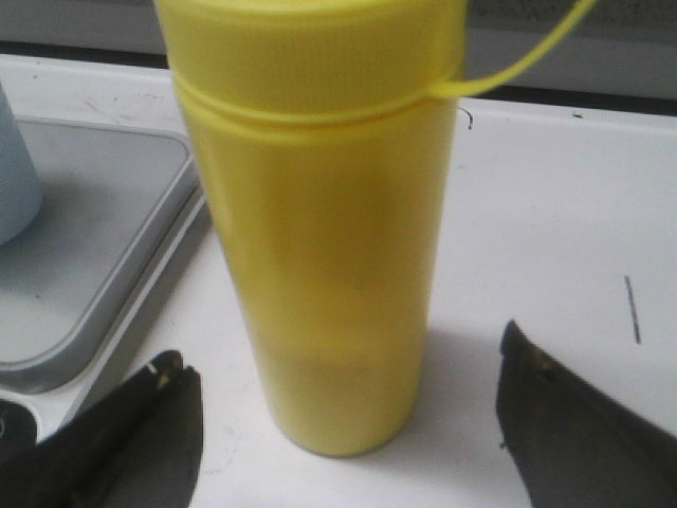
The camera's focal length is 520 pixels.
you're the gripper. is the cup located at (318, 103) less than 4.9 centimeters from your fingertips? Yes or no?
No
